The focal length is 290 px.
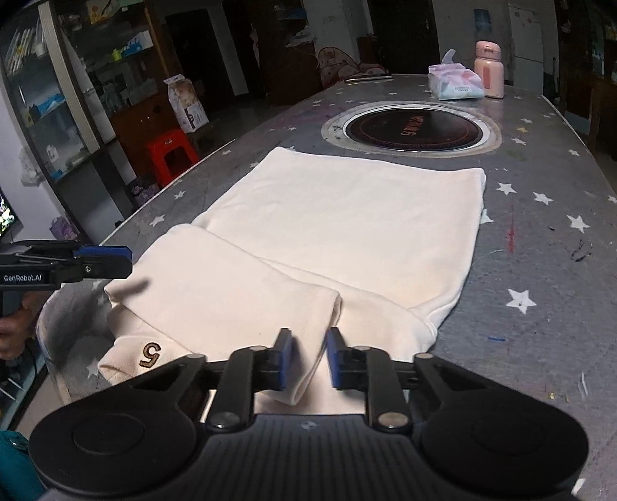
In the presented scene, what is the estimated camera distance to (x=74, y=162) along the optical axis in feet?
3.935

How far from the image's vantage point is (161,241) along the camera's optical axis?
0.848 feet

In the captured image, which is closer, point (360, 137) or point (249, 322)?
point (249, 322)

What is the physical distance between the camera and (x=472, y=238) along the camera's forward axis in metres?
0.200

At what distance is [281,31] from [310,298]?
4041mm

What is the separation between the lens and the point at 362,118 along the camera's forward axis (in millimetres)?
492

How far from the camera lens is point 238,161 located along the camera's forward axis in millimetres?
442

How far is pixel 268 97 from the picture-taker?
11.699 feet

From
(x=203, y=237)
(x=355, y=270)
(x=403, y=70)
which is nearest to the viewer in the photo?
(x=355, y=270)

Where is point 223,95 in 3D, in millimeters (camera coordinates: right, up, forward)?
(-1429, 2882, 4059)

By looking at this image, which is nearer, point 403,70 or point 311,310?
point 311,310

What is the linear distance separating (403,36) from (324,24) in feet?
4.217

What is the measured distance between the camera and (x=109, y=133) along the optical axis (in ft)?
4.760

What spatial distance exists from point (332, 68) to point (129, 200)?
3.361 meters

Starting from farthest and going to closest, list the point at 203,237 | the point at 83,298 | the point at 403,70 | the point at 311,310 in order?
the point at 403,70
the point at 83,298
the point at 203,237
the point at 311,310

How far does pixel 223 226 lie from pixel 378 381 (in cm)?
25.5

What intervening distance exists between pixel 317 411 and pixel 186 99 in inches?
91.35

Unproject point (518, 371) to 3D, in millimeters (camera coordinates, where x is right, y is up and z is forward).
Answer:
(128, -64, 131)

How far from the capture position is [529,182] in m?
0.254

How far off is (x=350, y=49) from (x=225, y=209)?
417.1 cm

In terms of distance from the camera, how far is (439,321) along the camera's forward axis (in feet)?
0.535

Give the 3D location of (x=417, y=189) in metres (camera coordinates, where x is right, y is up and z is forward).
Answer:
(0.110, 0.078, 0.267)
